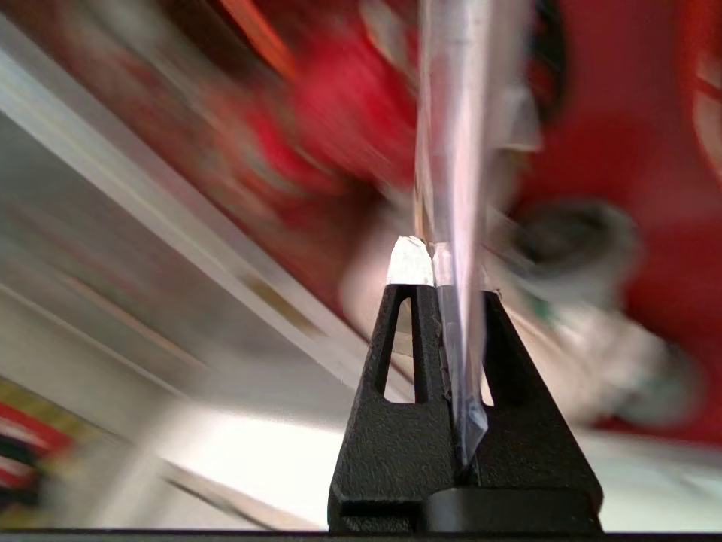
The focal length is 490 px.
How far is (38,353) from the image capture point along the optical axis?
1.142m

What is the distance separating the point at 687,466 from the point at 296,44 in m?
0.474

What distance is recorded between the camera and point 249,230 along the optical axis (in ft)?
1.400

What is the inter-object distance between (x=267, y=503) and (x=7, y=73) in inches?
30.06

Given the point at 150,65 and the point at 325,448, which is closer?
the point at 150,65

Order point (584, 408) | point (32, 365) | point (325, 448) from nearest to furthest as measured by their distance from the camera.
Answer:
point (584, 408), point (325, 448), point (32, 365)

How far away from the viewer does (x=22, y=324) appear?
3.699ft

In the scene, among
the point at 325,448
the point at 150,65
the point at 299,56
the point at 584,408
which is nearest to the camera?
the point at 299,56

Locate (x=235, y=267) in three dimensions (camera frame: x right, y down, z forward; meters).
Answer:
(-0.112, -0.003, 0.451)

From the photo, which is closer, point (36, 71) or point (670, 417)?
point (36, 71)

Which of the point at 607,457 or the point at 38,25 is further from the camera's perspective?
the point at 607,457

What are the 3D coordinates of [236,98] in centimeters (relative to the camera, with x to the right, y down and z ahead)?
(-9.7, -13.5, 39.4)

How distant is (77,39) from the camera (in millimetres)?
362

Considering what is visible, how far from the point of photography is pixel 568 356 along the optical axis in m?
0.438

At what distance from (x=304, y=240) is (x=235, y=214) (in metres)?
0.065

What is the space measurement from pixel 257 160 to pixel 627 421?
456mm

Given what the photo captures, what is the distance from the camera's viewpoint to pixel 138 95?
15.18 inches

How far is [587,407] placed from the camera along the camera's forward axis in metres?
0.491

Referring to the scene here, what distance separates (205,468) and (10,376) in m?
0.470

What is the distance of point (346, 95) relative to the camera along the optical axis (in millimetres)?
300

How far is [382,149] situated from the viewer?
0.311 metres

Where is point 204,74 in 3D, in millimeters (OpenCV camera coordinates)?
(-121, -152, 391)

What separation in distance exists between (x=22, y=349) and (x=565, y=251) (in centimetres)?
118.1
